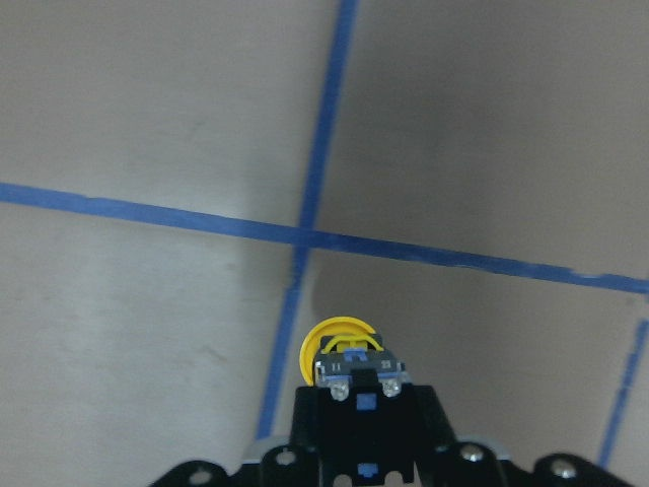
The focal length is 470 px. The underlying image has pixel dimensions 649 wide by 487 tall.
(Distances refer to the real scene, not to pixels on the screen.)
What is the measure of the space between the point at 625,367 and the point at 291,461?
298 mm

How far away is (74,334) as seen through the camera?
0.26 m

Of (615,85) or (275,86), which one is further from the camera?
(615,85)

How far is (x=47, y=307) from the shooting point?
25.9 centimetres

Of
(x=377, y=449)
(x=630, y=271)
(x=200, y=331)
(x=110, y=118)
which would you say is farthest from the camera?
(x=630, y=271)

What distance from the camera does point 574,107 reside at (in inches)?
11.22

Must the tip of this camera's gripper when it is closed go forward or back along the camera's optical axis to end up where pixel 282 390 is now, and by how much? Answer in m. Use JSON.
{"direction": "forward", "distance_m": 0.126}

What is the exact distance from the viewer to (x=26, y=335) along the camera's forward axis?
25.9 centimetres

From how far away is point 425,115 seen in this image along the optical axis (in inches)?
10.74

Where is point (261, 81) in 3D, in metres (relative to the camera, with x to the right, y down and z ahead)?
(-0.036, -0.090, 0.257)

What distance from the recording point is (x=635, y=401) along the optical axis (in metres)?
0.32

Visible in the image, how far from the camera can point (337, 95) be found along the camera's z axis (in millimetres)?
264

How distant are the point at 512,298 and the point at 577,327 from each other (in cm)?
5.2

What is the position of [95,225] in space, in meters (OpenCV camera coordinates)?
(-0.126, -0.011, 0.256)

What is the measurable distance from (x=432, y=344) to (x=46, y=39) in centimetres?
27.4

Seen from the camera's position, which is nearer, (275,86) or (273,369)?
(275,86)

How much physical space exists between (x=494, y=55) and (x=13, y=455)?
36.0 centimetres

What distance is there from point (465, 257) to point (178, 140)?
0.595ft

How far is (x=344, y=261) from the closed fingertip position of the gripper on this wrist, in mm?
129

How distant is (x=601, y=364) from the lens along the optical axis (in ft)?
1.04

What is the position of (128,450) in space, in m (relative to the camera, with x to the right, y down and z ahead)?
(-0.118, 0.121, 0.277)

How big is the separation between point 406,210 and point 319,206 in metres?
0.05

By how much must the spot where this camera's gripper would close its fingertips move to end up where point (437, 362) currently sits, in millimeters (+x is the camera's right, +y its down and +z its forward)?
(57, 17, 138)

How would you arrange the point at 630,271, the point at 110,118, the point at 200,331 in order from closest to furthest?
the point at 110,118 → the point at 200,331 → the point at 630,271

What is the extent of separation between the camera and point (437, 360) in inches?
11.73

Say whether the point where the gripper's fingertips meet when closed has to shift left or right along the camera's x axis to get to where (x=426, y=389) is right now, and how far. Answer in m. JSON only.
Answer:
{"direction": "right", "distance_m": 0.020}

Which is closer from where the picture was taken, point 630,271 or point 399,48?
point 399,48
